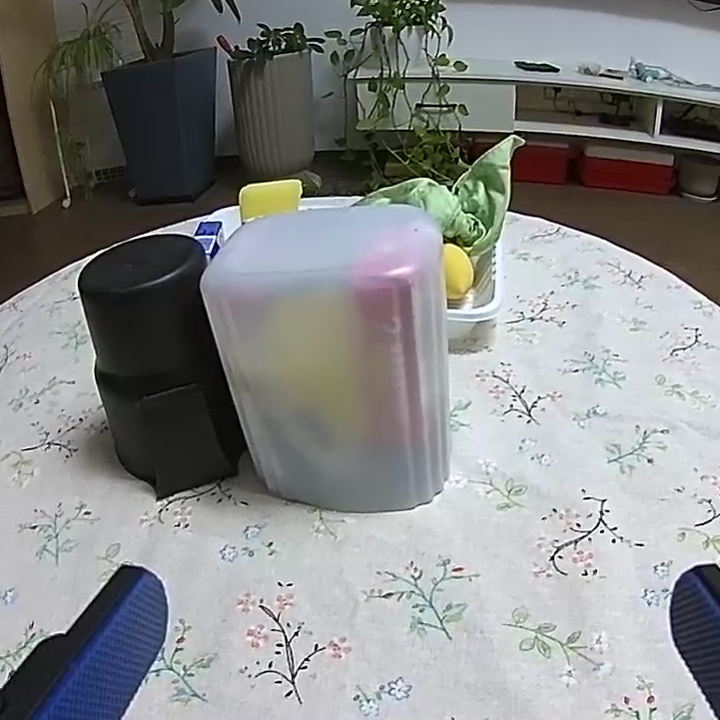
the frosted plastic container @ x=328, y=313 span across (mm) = 98
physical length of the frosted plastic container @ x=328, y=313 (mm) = 145
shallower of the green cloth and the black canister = black canister
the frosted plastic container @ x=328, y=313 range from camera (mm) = 241
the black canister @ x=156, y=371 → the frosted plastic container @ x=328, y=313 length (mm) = 101
